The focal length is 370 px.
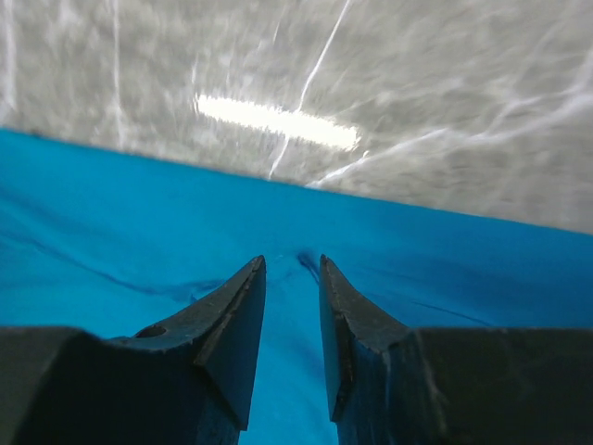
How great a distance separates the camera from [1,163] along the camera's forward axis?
296 millimetres

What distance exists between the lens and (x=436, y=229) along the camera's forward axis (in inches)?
7.42

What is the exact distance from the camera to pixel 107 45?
0.249 metres

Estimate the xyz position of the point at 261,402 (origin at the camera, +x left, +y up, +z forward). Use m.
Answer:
(0.028, -0.121, 0.241)

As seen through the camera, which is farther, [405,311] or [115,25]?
[115,25]

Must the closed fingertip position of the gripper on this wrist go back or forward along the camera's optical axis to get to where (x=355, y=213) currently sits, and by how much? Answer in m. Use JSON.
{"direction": "forward", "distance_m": 0.053}

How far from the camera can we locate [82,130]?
0.268m

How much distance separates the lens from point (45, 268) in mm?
301

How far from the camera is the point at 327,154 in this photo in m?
0.206

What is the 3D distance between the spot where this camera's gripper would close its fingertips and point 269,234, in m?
0.074

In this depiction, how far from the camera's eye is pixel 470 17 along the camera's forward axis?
172mm

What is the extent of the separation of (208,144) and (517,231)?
182 mm

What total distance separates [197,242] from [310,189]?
85mm

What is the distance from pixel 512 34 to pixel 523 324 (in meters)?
0.139

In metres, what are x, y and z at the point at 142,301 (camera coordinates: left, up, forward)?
(0.119, -0.060, 0.267)

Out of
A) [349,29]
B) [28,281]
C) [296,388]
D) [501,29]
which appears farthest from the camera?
[28,281]

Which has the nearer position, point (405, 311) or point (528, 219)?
point (528, 219)

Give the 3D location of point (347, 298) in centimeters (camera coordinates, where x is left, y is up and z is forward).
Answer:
(-1.2, -2.1, 9.8)

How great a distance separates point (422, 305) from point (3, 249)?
34.9cm

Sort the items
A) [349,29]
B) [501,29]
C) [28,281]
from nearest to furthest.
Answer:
[501,29] → [349,29] → [28,281]

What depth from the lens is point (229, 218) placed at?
0.228 meters

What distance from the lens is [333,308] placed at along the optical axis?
0.092m

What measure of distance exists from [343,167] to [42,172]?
239 mm

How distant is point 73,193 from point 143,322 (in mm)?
110

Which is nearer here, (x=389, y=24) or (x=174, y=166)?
(x=389, y=24)

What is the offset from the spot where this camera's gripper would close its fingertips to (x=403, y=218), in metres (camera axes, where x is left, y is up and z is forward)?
(-0.058, 0.020, 0.045)

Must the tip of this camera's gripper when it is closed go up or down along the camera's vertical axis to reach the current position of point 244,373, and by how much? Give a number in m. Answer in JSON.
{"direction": "down", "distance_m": 0.024}
